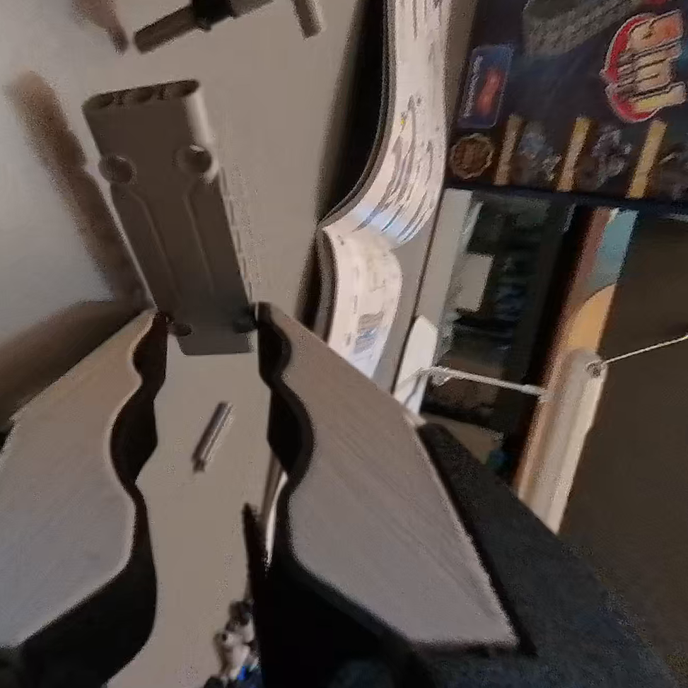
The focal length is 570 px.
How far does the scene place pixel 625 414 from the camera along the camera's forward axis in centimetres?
47.5

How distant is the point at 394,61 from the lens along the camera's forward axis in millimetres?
240

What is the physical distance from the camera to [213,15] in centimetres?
11.1

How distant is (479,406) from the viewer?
2.159 m

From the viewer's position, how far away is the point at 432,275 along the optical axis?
561mm

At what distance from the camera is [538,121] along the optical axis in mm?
453

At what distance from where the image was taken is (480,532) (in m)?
0.080

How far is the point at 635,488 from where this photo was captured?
0.475 m

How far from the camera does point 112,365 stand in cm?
10.2
